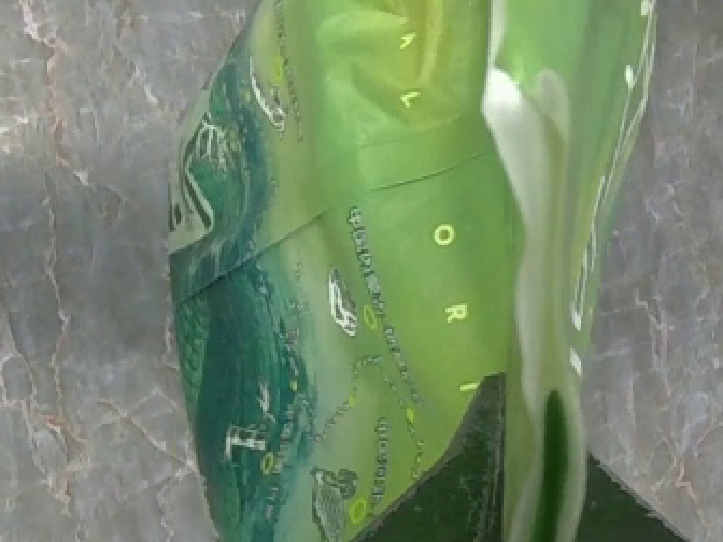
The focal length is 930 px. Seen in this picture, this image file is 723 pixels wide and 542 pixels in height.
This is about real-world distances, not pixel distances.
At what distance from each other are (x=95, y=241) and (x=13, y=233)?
2.7 cm

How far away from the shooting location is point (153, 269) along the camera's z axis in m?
0.376

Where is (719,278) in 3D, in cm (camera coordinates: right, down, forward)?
(18.1, 0.4, 44.5)

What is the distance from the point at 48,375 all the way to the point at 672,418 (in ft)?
0.944

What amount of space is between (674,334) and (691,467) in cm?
7.7

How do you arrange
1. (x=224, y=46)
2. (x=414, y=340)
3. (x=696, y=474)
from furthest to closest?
(x=696, y=474)
(x=224, y=46)
(x=414, y=340)

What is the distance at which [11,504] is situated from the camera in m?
0.382

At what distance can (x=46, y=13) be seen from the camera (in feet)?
1.142

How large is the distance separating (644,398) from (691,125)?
0.450 feet

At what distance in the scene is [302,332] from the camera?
19.6cm

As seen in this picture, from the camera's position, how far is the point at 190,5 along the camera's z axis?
0.359 metres

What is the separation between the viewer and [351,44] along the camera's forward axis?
0.187m

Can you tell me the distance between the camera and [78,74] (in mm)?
355

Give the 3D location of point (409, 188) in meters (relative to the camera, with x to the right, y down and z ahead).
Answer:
(0.010, -0.015, 0.174)

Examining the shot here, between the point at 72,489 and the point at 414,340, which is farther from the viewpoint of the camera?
the point at 72,489

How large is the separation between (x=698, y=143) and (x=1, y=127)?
0.293 m

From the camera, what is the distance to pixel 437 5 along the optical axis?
17.4 cm

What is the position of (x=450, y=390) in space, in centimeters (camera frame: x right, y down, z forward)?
(1.6, 2.1, 16.2)

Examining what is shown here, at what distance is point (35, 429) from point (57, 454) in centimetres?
1.3

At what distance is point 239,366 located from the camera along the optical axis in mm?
215

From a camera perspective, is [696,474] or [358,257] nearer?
[358,257]

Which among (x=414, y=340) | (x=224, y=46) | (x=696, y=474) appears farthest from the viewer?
(x=696, y=474)
